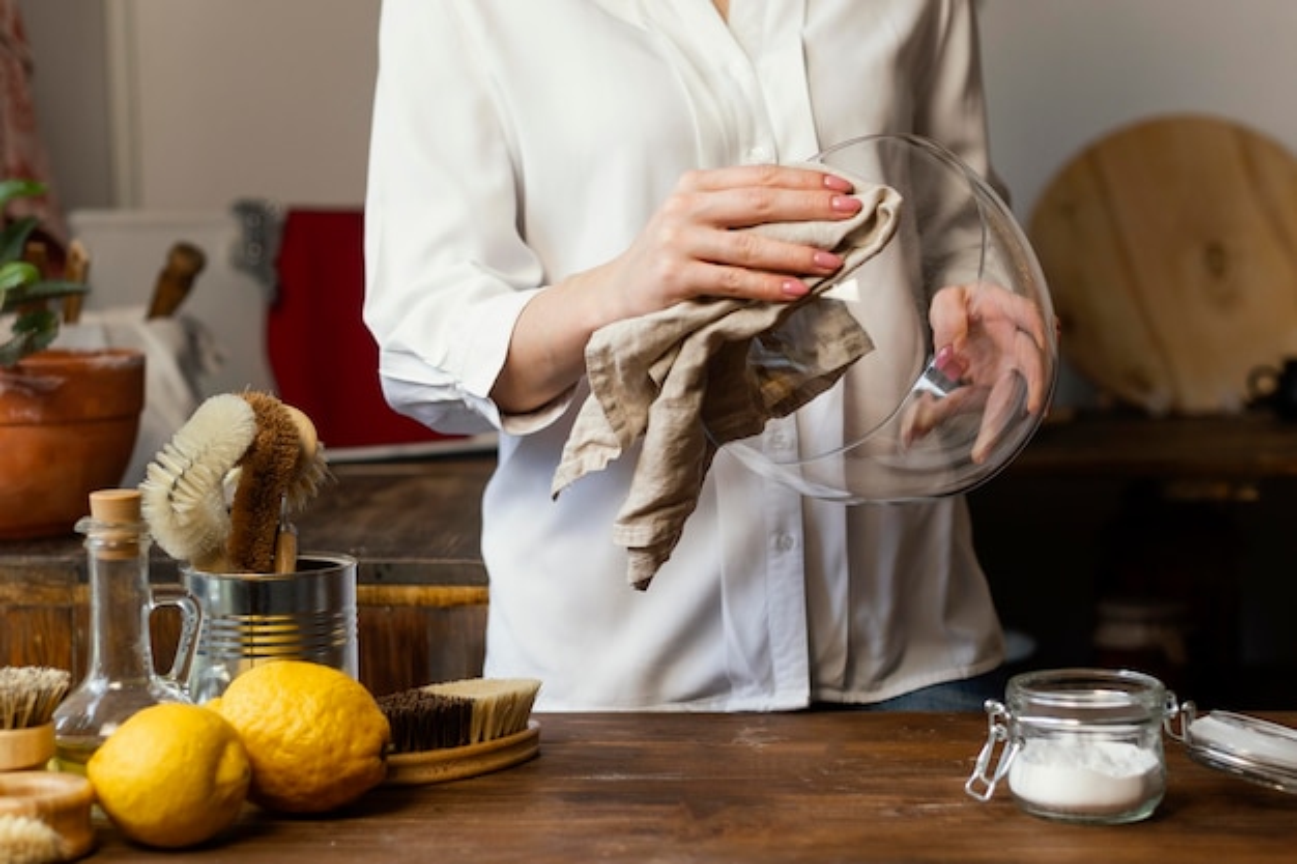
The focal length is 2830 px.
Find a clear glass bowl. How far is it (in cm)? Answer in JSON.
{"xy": [908, 371], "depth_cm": 162.5}
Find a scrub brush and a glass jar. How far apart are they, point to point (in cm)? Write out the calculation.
Scrub brush: pixel (235, 483), depth ≈ 162.7 cm
Glass jar: pixel (1078, 744), depth ≈ 148.5 cm
Gap across the image ≈ 48.2 cm
Depth gap = 162.7 - 148.5 = 14.2 cm
Straight-line distance = √(gap across the image² + depth gap²) = √(48.2² + 14.2²) = 50.2 cm
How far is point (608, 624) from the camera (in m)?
1.900
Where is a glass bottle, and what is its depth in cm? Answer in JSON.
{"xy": [119, 630], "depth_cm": 154.5}
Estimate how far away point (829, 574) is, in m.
1.906
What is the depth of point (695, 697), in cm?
189.3
